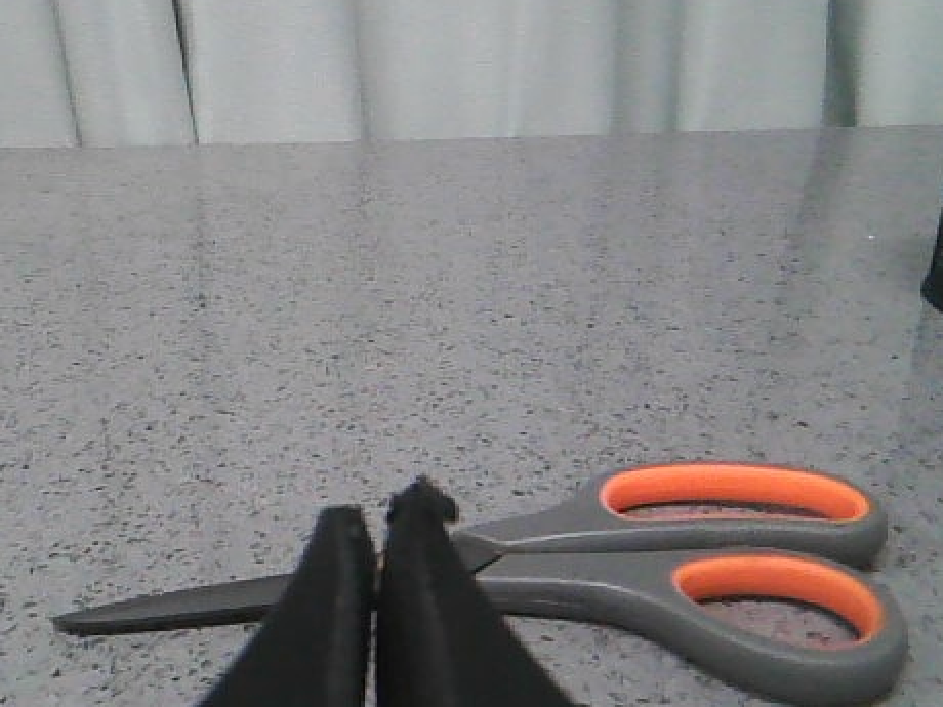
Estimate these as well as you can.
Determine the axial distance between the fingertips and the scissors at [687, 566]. 0.101 m
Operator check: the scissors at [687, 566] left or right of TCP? Right
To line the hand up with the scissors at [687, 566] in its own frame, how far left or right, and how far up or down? Right by 0.074 m, then down by 0.071 m
